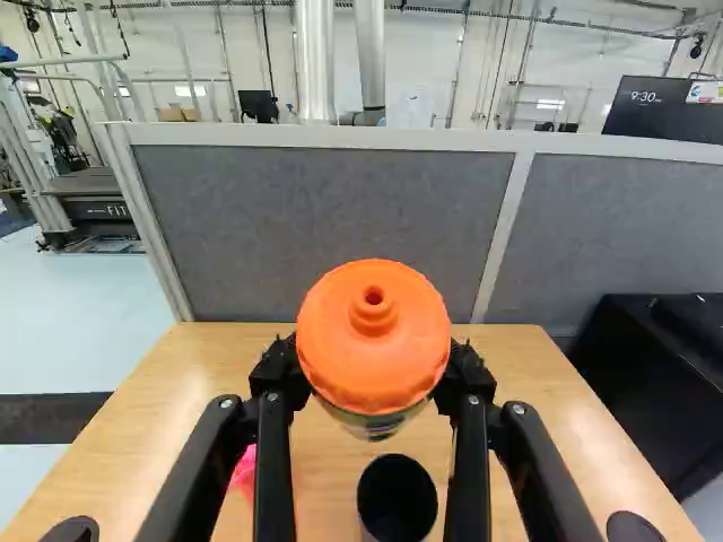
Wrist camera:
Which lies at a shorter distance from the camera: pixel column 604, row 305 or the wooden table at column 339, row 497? The wooden table at column 339, row 497.
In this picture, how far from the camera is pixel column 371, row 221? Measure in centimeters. 66.2 cm.
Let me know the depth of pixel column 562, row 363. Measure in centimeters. 68.5 cm.
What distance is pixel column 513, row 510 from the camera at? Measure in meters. 0.420 m.
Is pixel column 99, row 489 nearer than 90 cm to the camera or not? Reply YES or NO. YES.
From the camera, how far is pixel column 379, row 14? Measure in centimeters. 110.7 cm.
